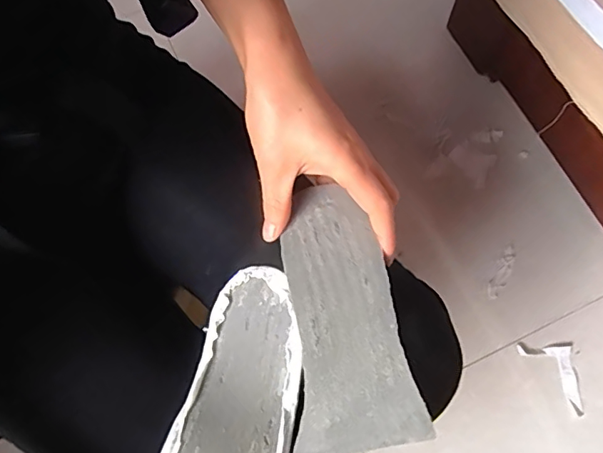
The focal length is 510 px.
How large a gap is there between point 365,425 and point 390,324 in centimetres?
6.0

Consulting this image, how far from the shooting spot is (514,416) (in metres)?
0.736

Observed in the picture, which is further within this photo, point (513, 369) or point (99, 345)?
point (513, 369)

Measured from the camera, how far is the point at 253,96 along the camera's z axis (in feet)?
1.030

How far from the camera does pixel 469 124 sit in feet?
2.931

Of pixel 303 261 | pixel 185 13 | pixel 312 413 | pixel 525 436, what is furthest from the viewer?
pixel 525 436

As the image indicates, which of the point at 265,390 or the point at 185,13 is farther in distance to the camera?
the point at 185,13

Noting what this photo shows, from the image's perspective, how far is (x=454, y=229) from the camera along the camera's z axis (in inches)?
33.88

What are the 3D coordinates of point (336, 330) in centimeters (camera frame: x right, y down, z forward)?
(2.1, 6.4, 31.2)

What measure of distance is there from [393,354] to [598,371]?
598 mm

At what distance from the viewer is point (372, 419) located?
29.6 cm

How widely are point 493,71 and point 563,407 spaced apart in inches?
21.45

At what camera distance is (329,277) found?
32.6 centimetres

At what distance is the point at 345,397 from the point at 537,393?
1.838 feet

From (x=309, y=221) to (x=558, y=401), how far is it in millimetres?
593

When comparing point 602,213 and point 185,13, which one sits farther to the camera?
point 602,213

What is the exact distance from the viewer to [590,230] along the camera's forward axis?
2.614 feet

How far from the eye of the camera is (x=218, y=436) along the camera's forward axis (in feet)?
0.999

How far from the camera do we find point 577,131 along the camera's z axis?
73.0cm

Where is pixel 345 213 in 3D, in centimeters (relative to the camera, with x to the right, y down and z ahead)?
(2.9, -0.9, 34.3)

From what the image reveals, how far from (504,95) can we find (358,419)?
2.452ft

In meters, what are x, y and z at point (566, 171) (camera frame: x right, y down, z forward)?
(0.419, -0.087, 0.811)

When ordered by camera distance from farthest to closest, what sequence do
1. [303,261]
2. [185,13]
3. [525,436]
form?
[525,436]
[185,13]
[303,261]
